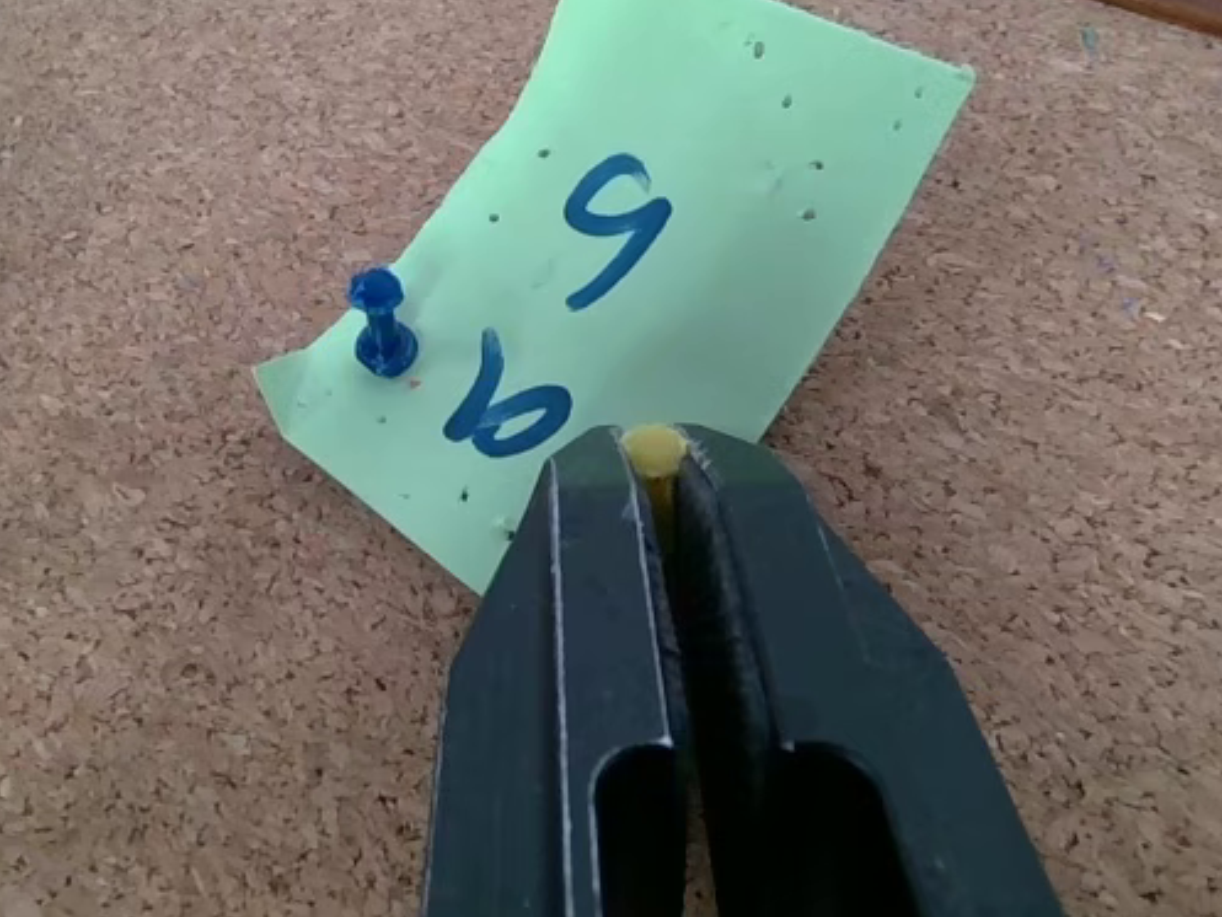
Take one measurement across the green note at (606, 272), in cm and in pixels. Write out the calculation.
Physical size: about 7.5 cm
Endpoints: (409, 536), (801, 13)
Size in pixels = sqrt((801 - 409)^2 + (536 - 13)^2) = 654 px
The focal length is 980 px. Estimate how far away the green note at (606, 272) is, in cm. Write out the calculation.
Depth = focal length * physical size / size in pixels = 980 * 7.5 / 654 = 11.2 cm
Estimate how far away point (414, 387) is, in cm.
11.5
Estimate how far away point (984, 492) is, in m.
0.101
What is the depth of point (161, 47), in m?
0.155
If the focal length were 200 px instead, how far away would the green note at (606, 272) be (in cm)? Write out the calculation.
Depth = focal length * physical size / size in pixels = 200 * 7.5 / 654 = 2.3 cm
